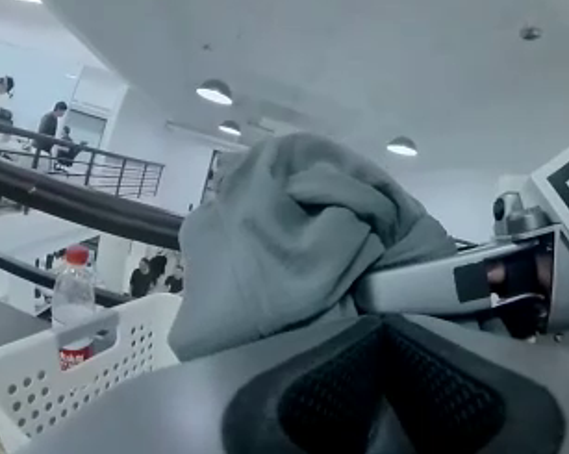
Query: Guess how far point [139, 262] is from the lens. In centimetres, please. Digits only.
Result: 693
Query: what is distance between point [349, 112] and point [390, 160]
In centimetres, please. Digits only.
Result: 208
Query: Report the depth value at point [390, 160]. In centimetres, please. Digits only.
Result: 619
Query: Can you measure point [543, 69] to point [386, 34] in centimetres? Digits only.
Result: 202
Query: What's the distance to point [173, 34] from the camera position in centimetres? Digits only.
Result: 375
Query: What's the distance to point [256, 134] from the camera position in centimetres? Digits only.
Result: 648
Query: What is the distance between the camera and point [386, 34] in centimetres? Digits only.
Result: 259
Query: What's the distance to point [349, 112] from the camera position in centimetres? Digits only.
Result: 470
